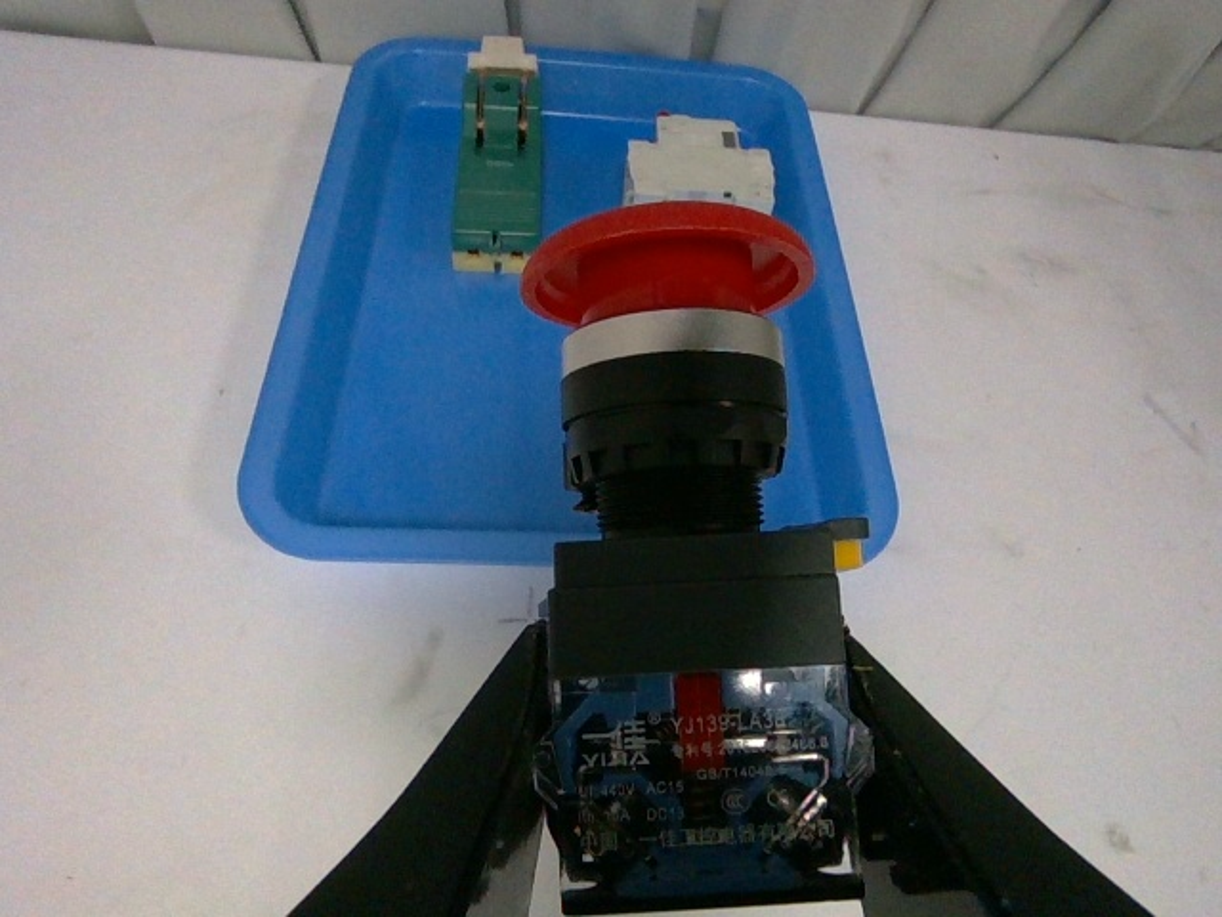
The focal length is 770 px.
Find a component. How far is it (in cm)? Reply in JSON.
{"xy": [493, 161], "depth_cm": 38.7}
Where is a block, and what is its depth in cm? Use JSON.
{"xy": [701, 167], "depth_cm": 39.2}
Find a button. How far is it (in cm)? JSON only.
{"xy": [673, 402], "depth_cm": 8.3}
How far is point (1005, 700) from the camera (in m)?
0.310
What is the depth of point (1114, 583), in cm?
34.3
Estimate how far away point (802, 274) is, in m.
0.092
